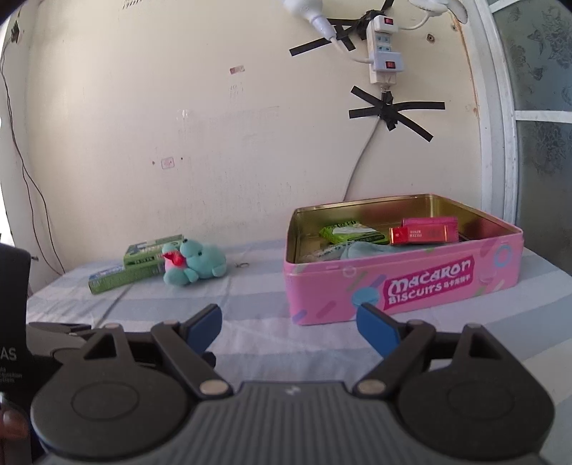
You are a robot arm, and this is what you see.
Prompt: If this image were projected onto a thin screen and watched from in front of the screen, would the green packet located at x=350, y=231 appear to the left or right of the teal plush toy?
Response: Right

Prompt: To bring the green packet located at x=350, y=231 into the middle of the view after focusing on the teal plush toy, should I tell the operator to pan right or left?
Response: Right

